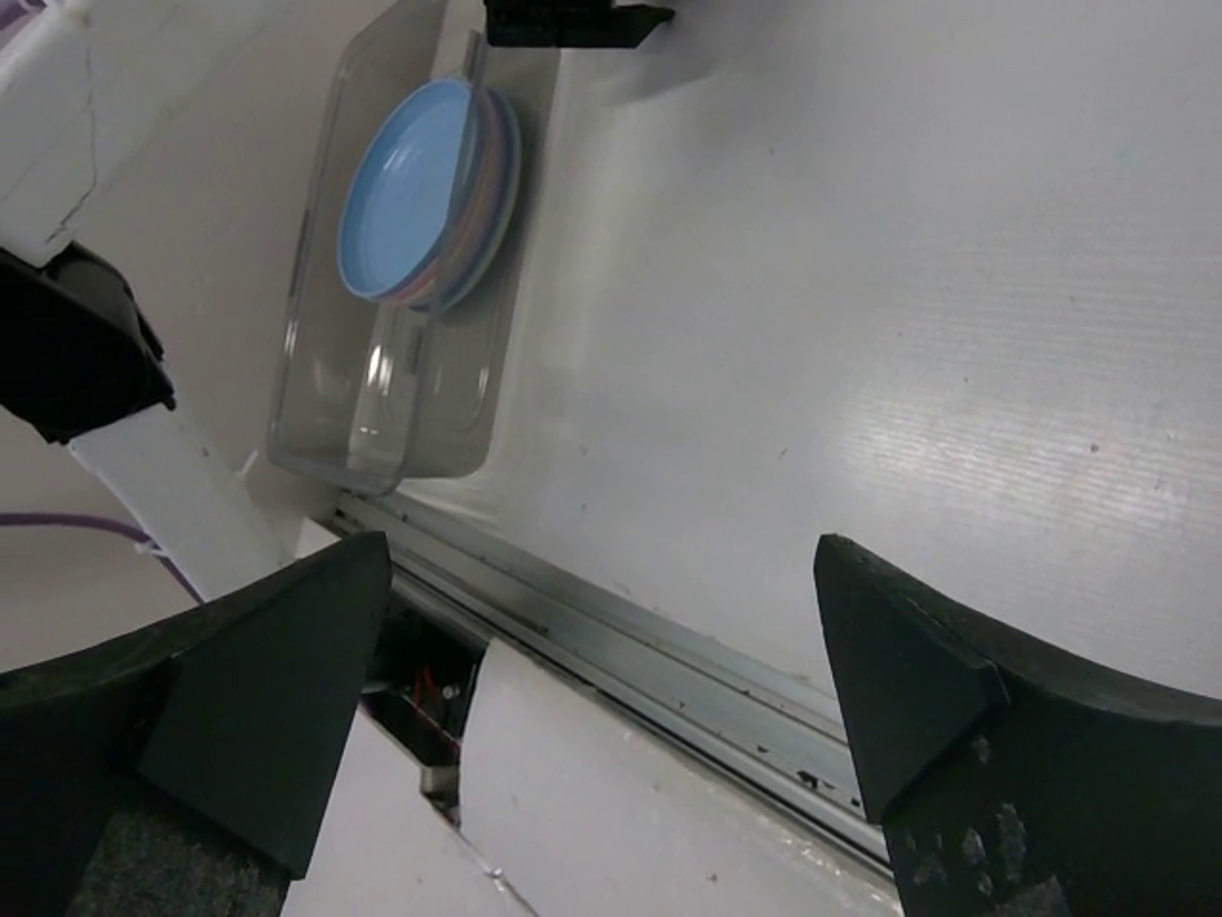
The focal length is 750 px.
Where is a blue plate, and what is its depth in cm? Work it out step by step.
Location: (396, 209)
Edge pixels: (370, 297), (435, 81)
Size in the image = √((435 − 370)² + (297 − 81)²) = 226 px
Actual size ≈ 19.1 cm
Depth = focal length × actual size / size in the image = 750 × 19.1 / 226 = 63.4 cm
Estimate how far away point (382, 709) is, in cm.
66.2
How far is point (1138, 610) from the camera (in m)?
0.269
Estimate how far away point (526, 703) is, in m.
0.506
